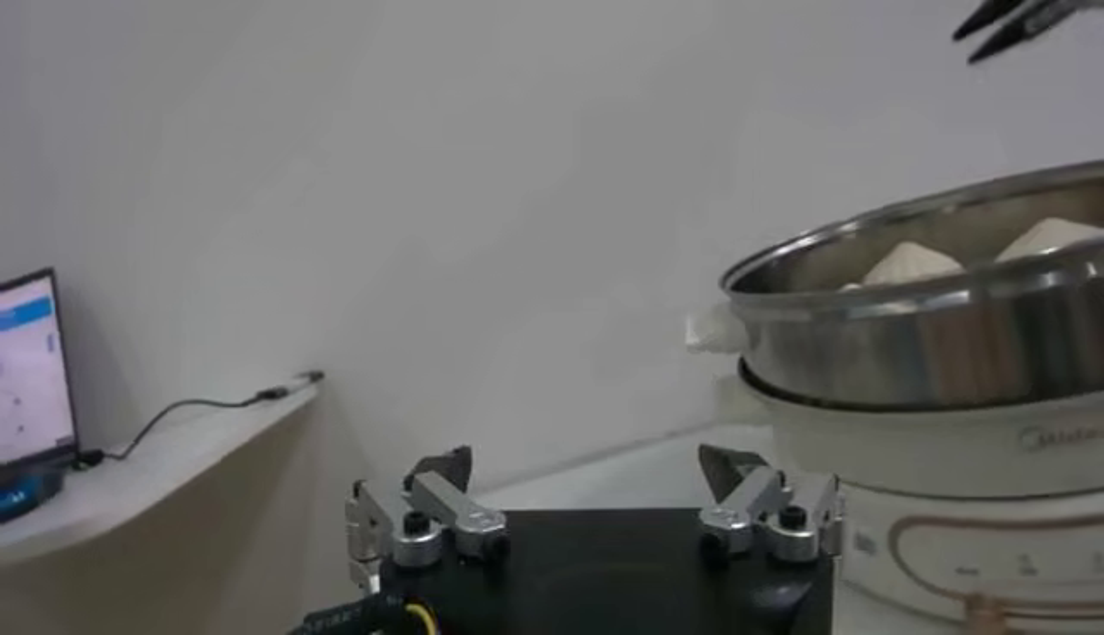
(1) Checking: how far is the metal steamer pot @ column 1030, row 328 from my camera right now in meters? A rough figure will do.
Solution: 0.26 m
